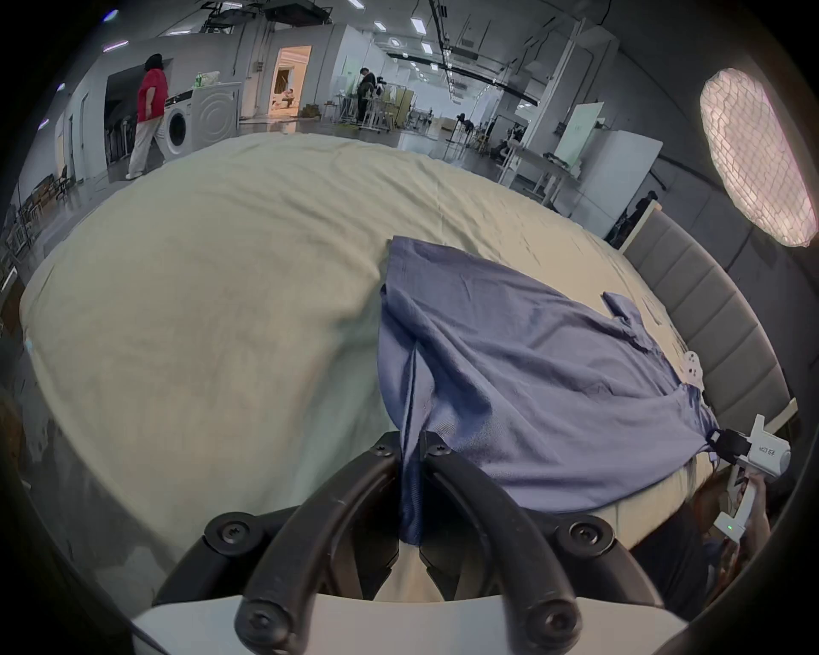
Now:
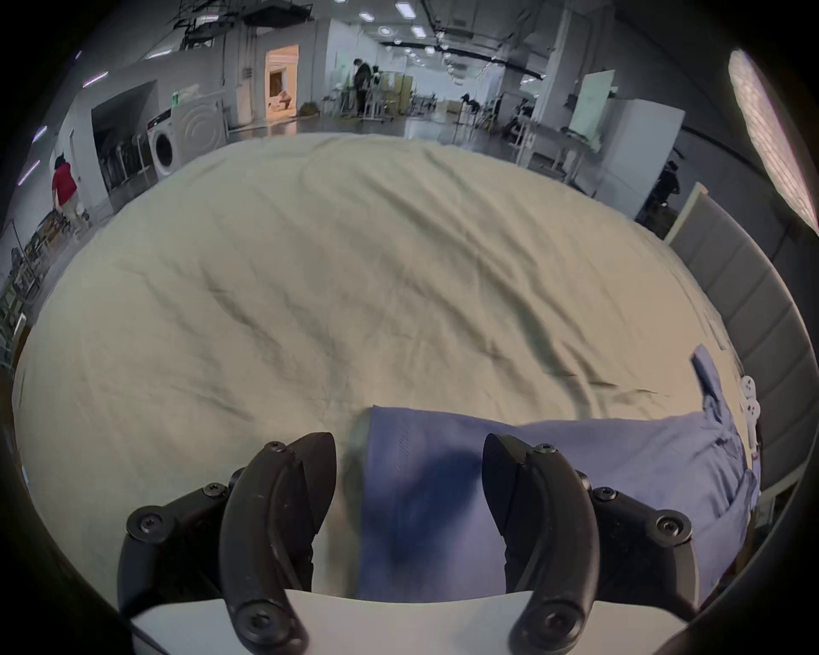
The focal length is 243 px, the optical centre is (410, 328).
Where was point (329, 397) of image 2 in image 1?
[373, 241]
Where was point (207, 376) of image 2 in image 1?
[307, 230]
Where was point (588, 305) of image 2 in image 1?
[508, 246]
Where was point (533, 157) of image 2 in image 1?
[516, 179]
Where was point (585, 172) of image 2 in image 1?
[563, 195]
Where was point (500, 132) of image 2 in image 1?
[490, 153]
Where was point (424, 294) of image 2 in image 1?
[414, 222]
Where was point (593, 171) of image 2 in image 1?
[571, 195]
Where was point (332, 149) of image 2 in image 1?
[351, 151]
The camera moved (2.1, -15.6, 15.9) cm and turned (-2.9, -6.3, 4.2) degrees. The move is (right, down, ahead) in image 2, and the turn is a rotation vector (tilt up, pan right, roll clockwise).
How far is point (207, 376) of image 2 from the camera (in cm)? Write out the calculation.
Same point in image 1: (307, 230)
Lens distortion: too large to triangulate
Depth by eye ≈ 11.5 cm
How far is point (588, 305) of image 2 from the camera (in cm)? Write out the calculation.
Same point in image 1: (508, 246)
Lens distortion: too large to triangulate
Depth by eye ≈ 21.1 cm
